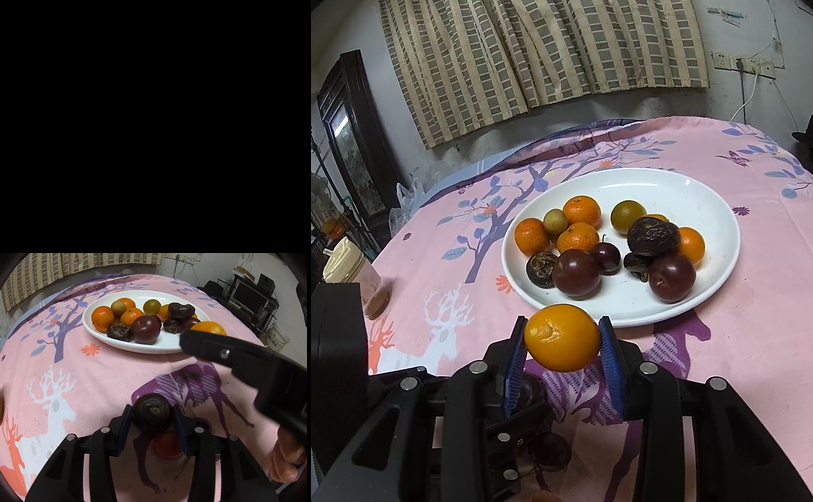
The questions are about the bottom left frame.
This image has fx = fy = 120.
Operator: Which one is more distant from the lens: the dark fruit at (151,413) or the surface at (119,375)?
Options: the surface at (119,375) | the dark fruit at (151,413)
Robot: the surface at (119,375)
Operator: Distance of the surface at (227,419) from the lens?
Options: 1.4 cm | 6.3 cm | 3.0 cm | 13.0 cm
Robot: 13.0 cm
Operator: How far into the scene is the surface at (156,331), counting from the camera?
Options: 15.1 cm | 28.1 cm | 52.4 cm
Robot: 15.1 cm
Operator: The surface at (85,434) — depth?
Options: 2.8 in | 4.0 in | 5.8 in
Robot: 4.0 in
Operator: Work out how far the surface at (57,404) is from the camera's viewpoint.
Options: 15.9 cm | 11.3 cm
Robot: 11.3 cm
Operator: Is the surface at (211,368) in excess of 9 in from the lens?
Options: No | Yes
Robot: No
